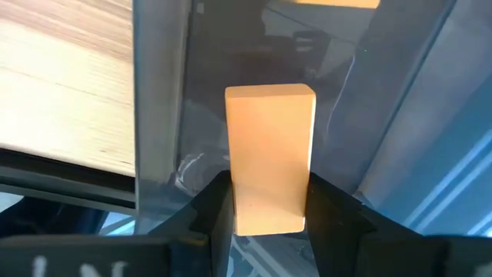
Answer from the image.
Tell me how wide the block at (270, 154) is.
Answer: In reality, the block at (270, 154) is 29 millimetres wide.
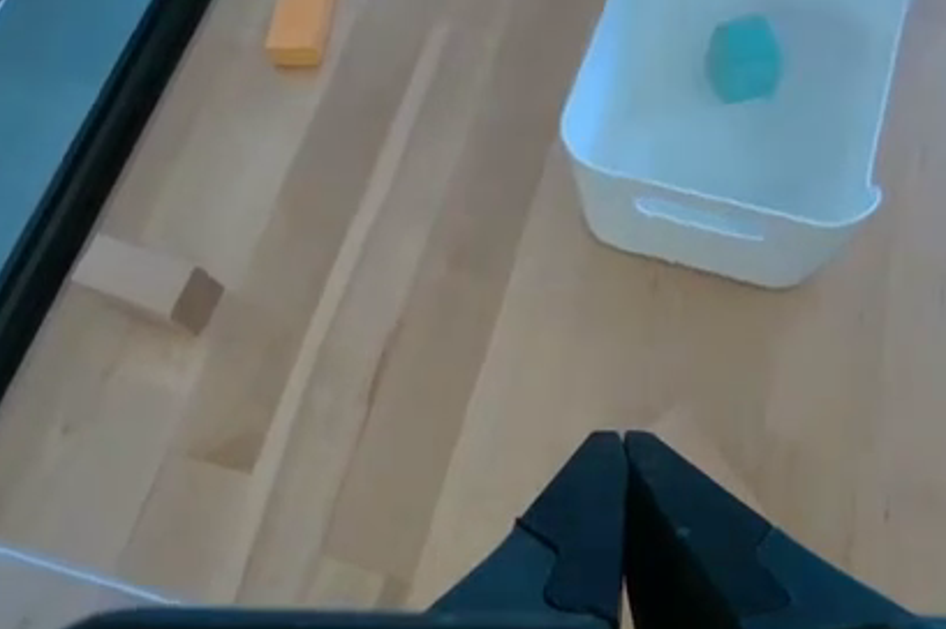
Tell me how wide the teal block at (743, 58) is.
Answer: In reality, the teal block at (743, 58) is 41 millimetres wide.
